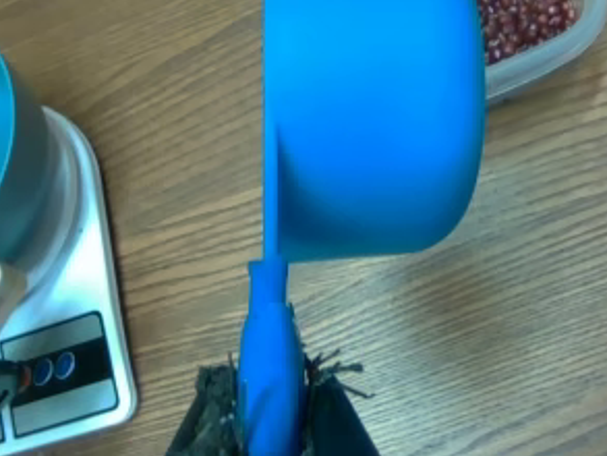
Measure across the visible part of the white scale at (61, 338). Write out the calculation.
Actual span ≈ 17.0 cm
Edges: (56, 439), (93, 149)
Span in pixels = √((93 − 56)² + (439 − 149)²) = 292 px
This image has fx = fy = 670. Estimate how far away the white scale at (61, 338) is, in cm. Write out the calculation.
Distance = focal length × actual span / span in pixels = 670 × 17.0 / 292 = 39.0 cm
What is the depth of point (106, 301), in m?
0.385
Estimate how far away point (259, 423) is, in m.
0.073
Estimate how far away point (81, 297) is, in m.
0.389
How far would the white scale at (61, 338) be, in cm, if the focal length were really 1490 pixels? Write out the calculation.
Distance = focal length × actual span / span in pixels = 1490 × 17.0 / 292 = 86.7 cm
